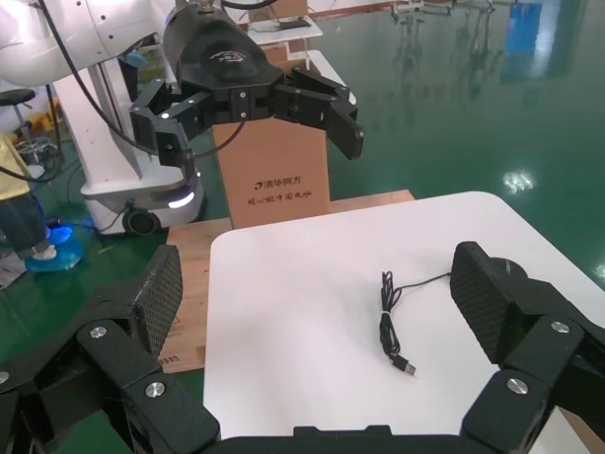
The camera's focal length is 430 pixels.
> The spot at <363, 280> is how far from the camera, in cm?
About 67.4 centimetres
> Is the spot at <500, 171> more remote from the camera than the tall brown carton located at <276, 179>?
Yes
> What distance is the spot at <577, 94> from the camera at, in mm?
About 2889 millimetres
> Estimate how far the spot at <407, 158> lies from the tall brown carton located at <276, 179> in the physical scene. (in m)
About 1.118 metres
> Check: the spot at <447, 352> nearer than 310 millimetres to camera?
No
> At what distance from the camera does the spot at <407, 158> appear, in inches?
About 94.2 inches
